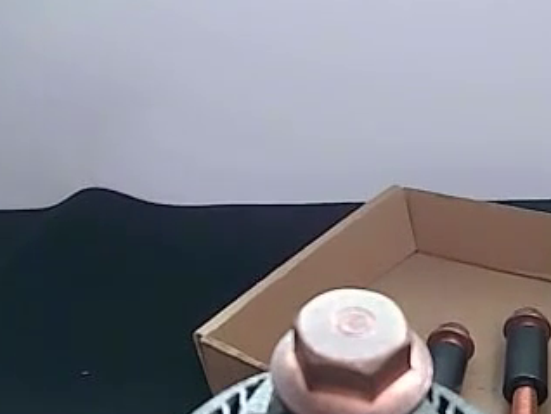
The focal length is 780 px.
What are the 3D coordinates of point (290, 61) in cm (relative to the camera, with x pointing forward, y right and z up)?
(48.5, 0.9, 8.7)

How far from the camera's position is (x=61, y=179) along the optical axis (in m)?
0.579

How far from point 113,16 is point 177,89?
56 millimetres

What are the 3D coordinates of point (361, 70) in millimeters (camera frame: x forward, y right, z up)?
(473, 51, 81)

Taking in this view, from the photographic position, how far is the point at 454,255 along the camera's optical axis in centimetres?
41.8

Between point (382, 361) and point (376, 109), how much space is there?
38.3 cm

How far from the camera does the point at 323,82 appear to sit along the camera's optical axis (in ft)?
1.590

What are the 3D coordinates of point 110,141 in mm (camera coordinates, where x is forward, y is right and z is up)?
(552, -110, 43)

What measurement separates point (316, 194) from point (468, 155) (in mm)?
105

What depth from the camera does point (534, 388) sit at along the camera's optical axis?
308 mm

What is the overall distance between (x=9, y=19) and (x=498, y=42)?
305 mm

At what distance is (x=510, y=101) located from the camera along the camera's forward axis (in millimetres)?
452

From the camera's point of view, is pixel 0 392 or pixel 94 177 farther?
pixel 94 177

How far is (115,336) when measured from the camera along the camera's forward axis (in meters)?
0.441

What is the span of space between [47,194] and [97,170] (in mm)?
49

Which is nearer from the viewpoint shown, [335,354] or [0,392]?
[335,354]

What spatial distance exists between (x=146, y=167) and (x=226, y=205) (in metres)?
0.059

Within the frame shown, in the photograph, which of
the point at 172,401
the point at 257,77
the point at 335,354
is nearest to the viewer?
the point at 335,354

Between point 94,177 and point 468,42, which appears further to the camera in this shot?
point 94,177

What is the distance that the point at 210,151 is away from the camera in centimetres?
53.1

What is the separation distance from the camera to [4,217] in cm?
62.8

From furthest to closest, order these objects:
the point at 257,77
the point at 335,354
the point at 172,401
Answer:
the point at 257,77 > the point at 172,401 > the point at 335,354

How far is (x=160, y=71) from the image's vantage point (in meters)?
0.516
